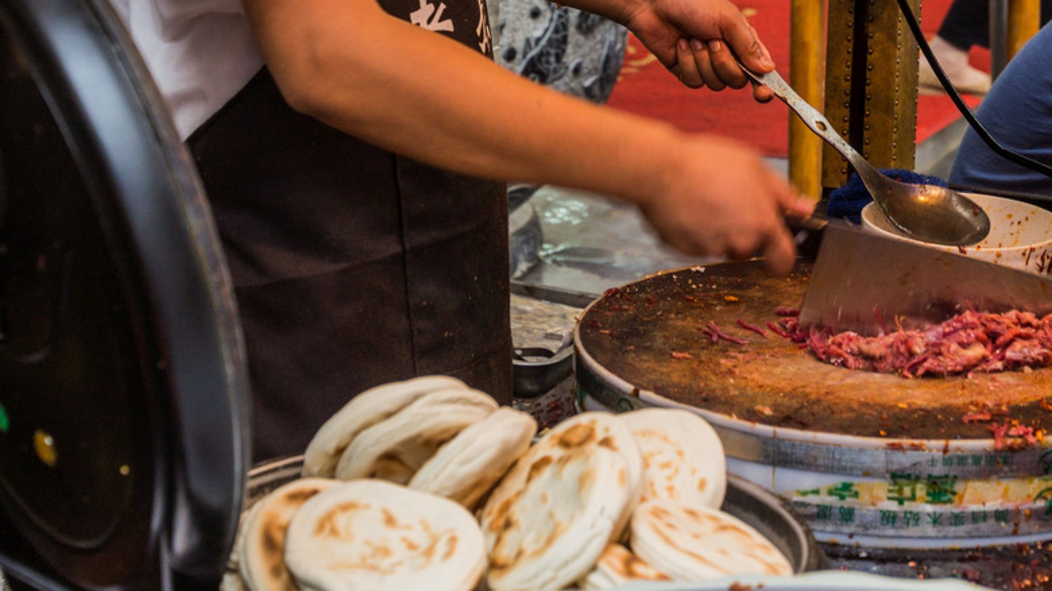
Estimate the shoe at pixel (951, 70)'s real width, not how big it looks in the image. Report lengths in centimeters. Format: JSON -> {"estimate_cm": 11.2}
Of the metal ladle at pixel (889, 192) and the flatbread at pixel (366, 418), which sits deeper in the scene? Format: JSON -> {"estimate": "metal ladle"}
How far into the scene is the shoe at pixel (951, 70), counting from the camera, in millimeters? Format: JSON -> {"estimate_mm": 3783}
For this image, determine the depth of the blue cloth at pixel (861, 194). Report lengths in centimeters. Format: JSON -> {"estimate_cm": 146.6}
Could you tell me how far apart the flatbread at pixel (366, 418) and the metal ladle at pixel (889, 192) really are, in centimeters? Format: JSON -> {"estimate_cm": 62.7}
